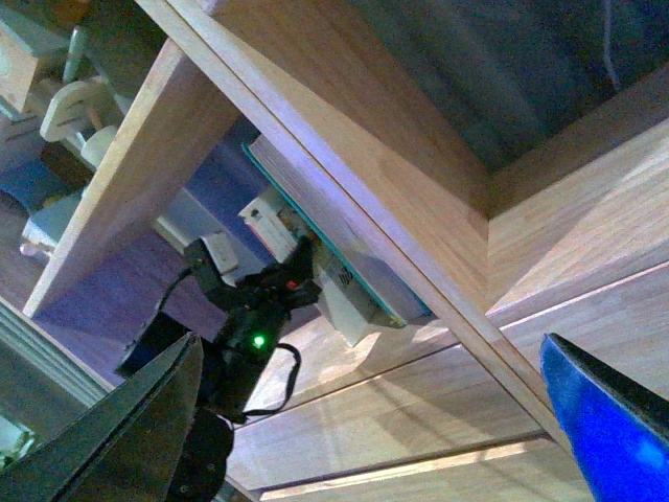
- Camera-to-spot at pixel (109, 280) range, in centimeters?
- 78.5 cm
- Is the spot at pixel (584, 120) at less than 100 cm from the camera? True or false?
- True
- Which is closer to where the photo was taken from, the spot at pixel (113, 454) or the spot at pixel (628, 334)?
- The spot at pixel (113, 454)
